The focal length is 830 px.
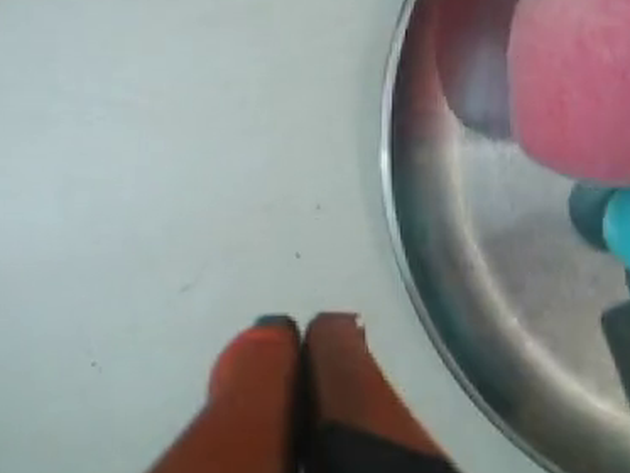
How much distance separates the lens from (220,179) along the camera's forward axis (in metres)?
0.298

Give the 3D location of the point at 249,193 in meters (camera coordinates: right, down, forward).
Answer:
(-0.024, -0.015, 0.298)

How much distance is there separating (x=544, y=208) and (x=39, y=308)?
188 mm

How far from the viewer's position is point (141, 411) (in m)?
0.320

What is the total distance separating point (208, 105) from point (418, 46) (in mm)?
77

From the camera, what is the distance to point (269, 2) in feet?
0.925

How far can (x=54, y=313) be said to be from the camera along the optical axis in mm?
315

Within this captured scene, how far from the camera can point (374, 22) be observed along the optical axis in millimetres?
281

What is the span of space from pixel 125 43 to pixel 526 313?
17.0 cm

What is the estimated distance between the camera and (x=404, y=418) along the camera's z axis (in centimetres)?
9.1

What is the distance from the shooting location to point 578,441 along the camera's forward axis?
30.1cm

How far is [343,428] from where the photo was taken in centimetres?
8.8

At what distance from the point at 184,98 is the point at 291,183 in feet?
0.160

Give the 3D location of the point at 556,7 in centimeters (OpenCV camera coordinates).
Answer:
(6.5, -6.2, 22.3)

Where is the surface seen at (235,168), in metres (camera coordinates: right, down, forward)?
(-0.029, -0.025, 0.297)

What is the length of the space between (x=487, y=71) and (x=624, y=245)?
0.071 m

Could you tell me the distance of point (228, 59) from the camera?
288 mm

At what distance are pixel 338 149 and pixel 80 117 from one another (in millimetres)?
95
